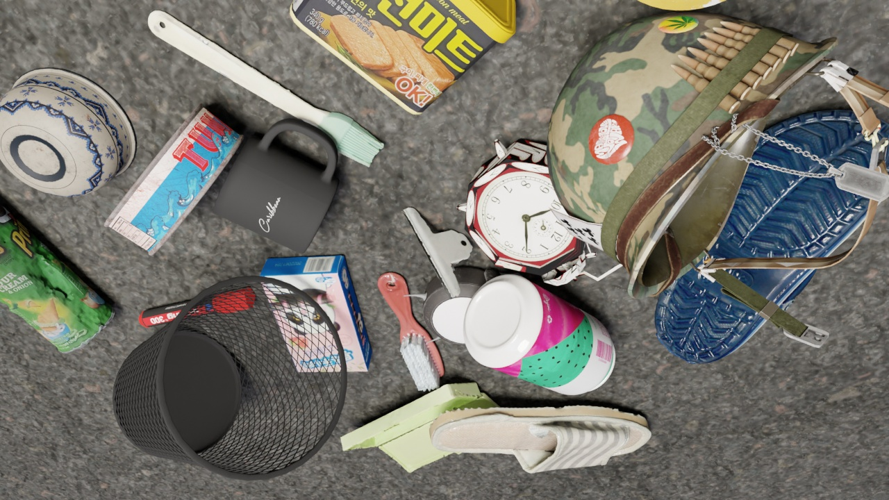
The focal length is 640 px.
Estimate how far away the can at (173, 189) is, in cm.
54.5
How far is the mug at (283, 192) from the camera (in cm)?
57.1
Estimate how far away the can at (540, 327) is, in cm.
63.0
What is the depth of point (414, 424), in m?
0.787
